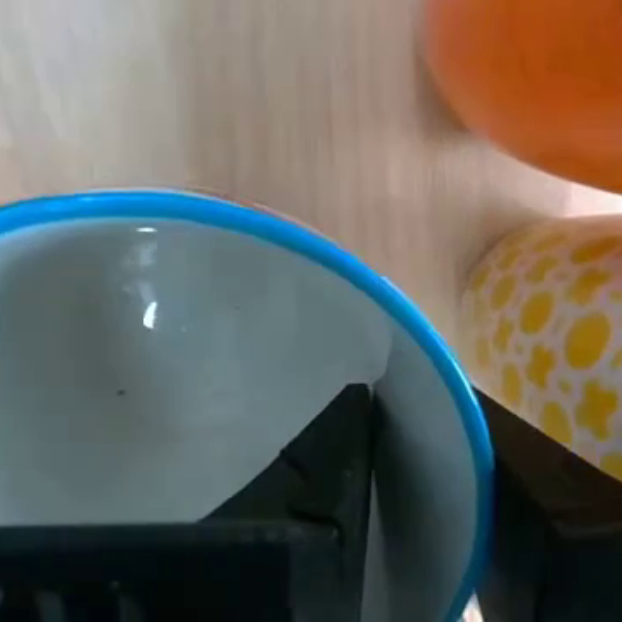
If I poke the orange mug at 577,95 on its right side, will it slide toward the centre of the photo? Yes
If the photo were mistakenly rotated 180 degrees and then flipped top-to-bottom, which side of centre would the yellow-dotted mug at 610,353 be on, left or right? Left
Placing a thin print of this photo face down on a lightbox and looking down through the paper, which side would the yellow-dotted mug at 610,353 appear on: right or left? Left
